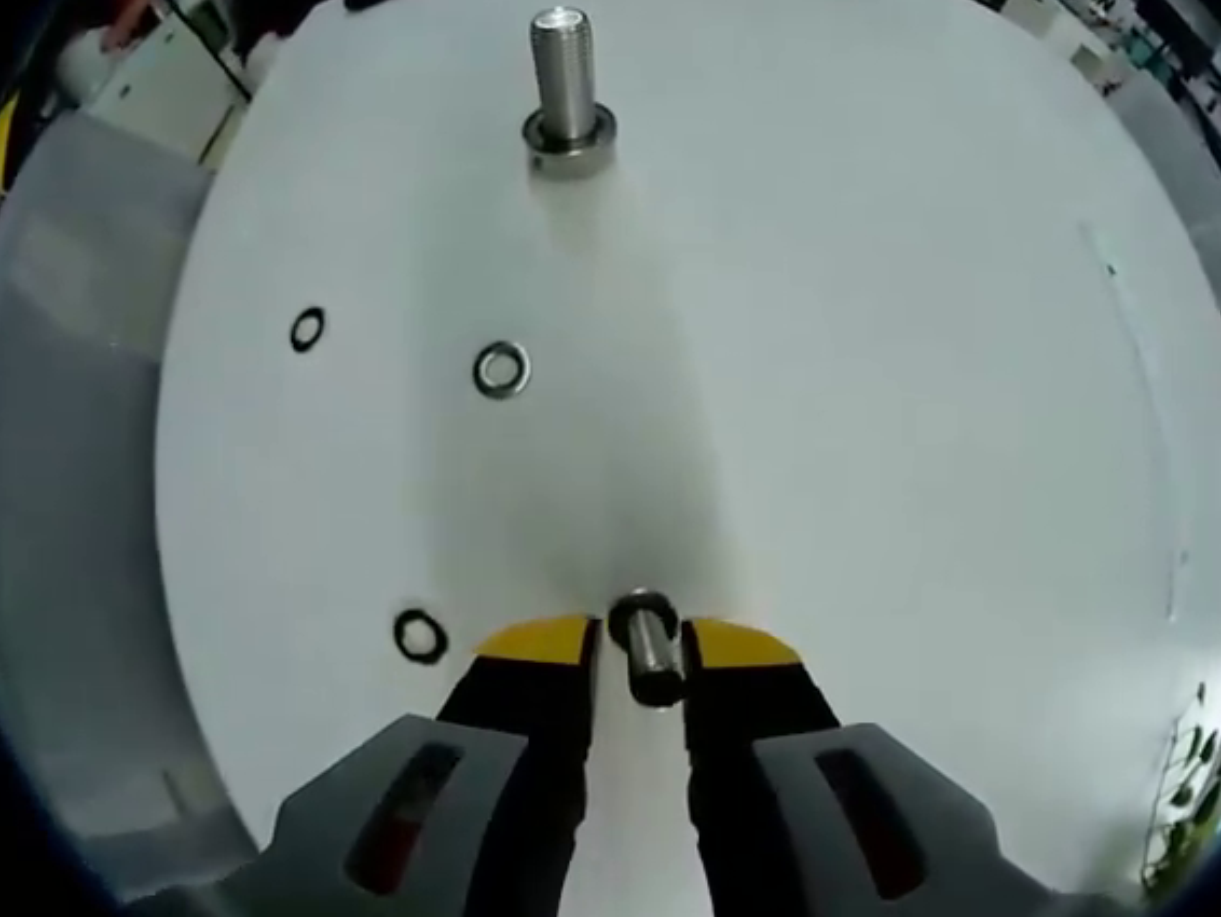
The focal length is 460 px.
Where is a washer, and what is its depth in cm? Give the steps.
Pixel: (499, 365)
Opposite edges: (502, 341), (502, 398)
Span in pixels = 398 - 341 = 57 px
Physical span ≈ 1.9 cm
Depth = focal length * physical span / span in pixels = 460 * 1.9 / 57 = 15.3 cm
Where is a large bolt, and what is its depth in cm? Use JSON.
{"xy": [564, 89], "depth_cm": 12.2}
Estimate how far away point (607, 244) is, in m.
0.153
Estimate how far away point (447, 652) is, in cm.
12.3
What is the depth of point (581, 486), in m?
0.134
